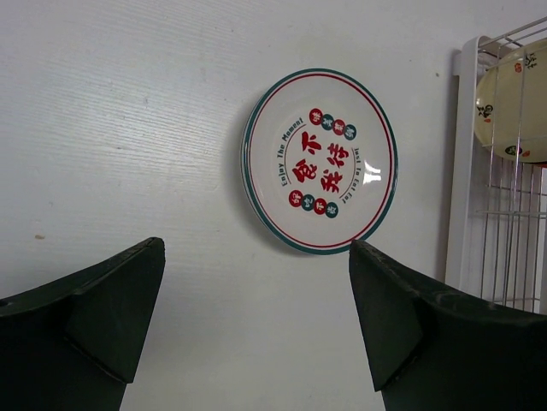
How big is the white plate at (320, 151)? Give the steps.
Real span ≈ 19.7 cm
Edge pixels: (319, 68), (319, 253)
Apparent span = 253 - 68 = 185 px
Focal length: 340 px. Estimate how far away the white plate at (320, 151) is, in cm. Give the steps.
Depth = focal length · real span / apparent span = 340 · 19.7 / 185 = 36.2 cm
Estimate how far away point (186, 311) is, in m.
0.337
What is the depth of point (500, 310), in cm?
7.1
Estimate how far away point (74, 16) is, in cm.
28.8
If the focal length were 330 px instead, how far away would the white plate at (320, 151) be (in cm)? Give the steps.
Depth = focal length · real span / apparent span = 330 · 19.7 / 185 = 35.1 cm
